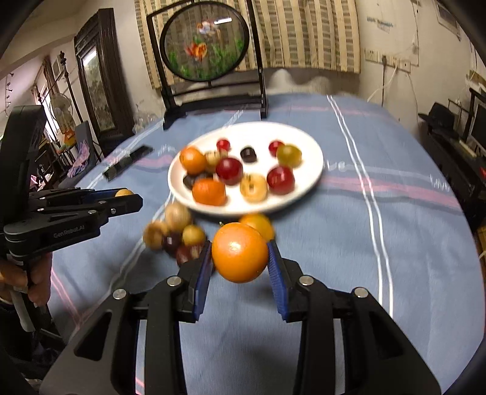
Q: Horizontally in the photo, is the path from the plate at (257, 135) to the dark purple fruit at (172, 240) to the right or to the left? Return JSON.
A: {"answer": "left"}
Q: To reach the dark purple fruit at (172, 240), which is stationary, would the plate at (257, 135) move closer to the camera or farther from the camera? Return JSON.
A: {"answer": "closer"}
Q: Is the orange at (238, 249) too wide for a 0.067 m grip? Return JSON.
A: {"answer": false}
Q: Would getting the orange at (238, 249) to the dark purple fruit at (172, 240) involve moving it closer to the camera or farther from the camera? Return JSON.
A: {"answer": "farther"}
Q: Relative to where the plate at (257, 135) is in the frame, is the dark purple fruit at (172, 240) up or down? Return JSON.
A: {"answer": "down"}
